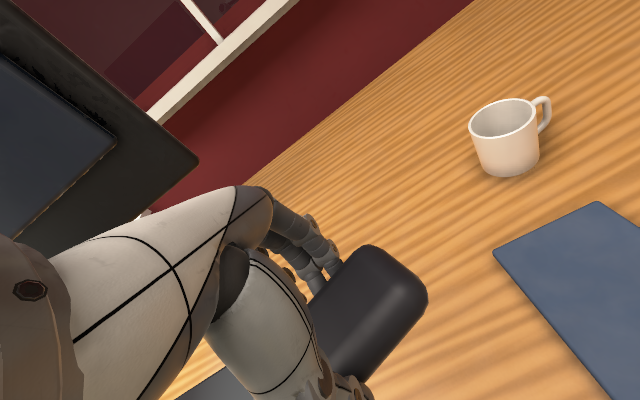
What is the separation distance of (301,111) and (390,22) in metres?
0.58

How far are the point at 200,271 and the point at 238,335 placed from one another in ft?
0.08

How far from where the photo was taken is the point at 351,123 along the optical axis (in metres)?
0.86

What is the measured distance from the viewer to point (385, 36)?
1.30m

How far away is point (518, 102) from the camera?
41.3 centimetres

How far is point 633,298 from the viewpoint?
275 mm

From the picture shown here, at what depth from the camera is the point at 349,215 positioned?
0.61 meters

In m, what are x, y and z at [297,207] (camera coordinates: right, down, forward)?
(-0.062, 0.021, 0.745)

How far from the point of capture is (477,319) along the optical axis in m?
0.35

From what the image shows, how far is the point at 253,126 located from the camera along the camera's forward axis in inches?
54.53

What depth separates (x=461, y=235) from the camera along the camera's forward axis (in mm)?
433

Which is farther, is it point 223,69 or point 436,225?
point 223,69

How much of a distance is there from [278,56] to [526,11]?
35.99 inches

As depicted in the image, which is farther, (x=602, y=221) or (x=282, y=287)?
(x=602, y=221)

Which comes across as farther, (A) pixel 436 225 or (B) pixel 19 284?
(A) pixel 436 225

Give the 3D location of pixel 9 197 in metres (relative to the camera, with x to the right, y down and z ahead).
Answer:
(-0.560, -0.005, 0.490)

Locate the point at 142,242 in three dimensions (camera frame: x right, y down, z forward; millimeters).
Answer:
(-42, 10, 64)

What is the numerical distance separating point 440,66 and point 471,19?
0.22 meters

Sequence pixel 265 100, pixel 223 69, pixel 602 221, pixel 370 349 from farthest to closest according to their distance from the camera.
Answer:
pixel 265 100 > pixel 223 69 > pixel 602 221 > pixel 370 349

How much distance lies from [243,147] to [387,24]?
916 millimetres

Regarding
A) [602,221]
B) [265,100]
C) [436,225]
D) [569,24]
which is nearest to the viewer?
[602,221]

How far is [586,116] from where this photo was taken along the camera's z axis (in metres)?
0.43

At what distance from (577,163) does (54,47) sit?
2.639 ft
